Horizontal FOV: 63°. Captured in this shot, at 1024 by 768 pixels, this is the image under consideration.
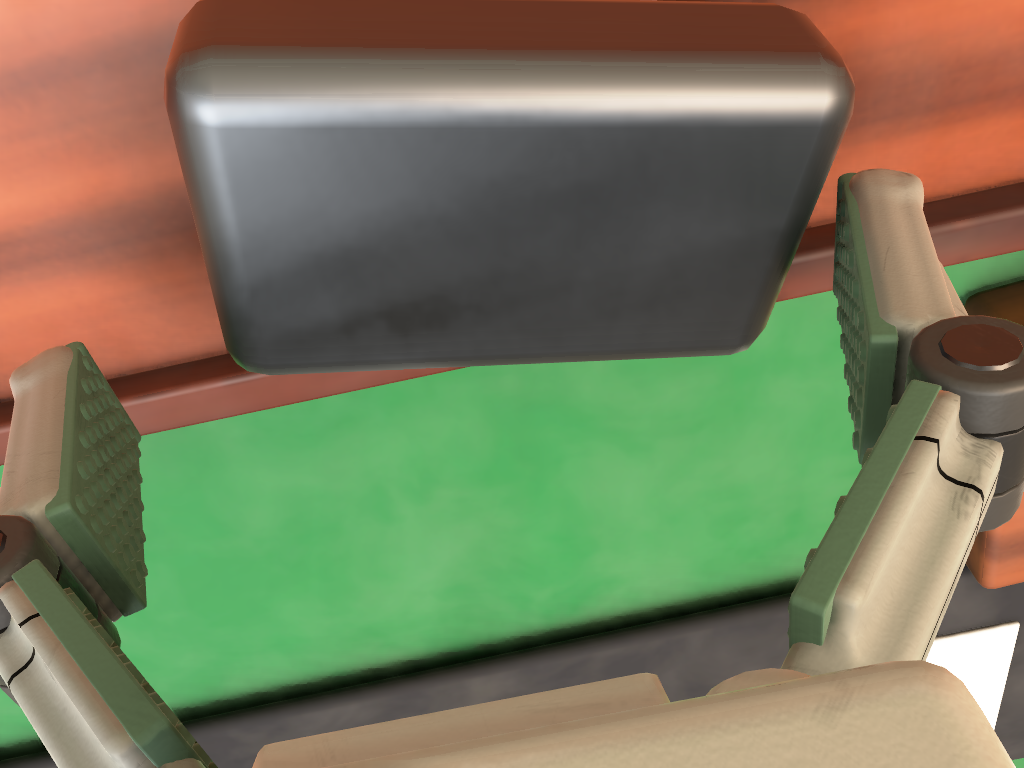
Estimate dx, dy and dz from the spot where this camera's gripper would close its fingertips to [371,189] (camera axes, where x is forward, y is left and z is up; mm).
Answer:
(-40, 11, 14)

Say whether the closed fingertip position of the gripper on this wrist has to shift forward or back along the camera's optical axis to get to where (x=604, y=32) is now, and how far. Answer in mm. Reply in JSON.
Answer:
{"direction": "back", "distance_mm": 39}

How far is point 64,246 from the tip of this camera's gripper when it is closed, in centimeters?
8.7

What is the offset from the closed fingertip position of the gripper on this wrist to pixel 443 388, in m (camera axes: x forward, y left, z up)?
(0.125, 0.015, -0.015)

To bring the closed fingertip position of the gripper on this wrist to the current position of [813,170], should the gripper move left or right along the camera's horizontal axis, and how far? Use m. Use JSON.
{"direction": "right", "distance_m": 0.055}

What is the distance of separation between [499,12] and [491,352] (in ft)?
0.18

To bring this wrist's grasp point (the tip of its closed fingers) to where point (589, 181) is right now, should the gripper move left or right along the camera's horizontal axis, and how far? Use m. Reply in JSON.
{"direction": "right", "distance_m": 0.020}

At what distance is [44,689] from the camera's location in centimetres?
9.8

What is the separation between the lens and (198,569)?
0.33m

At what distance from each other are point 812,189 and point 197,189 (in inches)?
3.63

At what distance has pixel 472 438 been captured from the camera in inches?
11.68

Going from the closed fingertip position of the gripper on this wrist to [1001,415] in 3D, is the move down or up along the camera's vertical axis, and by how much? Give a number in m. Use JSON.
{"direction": "down", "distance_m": 0.017}

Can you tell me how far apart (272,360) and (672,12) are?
84mm

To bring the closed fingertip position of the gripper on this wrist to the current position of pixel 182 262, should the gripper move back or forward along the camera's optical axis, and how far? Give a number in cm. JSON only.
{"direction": "forward", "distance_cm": 2.1}

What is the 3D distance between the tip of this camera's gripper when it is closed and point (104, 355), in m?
0.10

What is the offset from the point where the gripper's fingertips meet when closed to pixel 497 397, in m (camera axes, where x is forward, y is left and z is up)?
(0.129, -0.004, -0.018)

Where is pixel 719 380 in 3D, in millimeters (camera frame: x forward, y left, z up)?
(290, -73, 1)

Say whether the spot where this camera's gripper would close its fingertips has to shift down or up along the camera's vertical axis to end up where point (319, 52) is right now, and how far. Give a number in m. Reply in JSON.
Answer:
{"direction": "up", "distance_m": 0.030}

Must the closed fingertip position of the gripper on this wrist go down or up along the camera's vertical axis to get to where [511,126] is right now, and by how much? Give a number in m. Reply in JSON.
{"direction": "up", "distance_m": 0.022}

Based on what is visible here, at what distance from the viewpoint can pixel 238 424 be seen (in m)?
0.28
